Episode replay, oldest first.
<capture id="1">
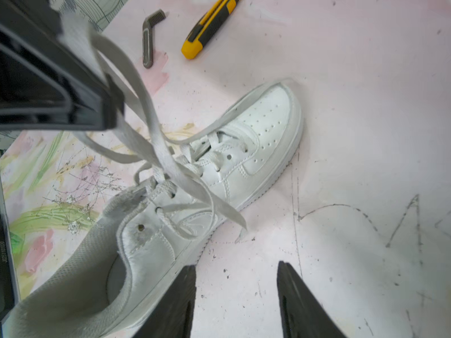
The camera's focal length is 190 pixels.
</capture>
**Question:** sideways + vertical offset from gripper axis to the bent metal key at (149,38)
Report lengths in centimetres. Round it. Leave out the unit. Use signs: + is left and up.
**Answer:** (+17, +13)

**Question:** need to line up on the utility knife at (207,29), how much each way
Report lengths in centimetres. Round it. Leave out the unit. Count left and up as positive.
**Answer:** (+5, +13)

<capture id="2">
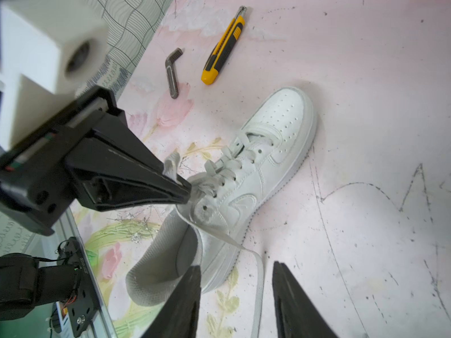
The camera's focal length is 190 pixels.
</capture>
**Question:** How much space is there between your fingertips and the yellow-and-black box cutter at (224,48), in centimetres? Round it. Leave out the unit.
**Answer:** 37

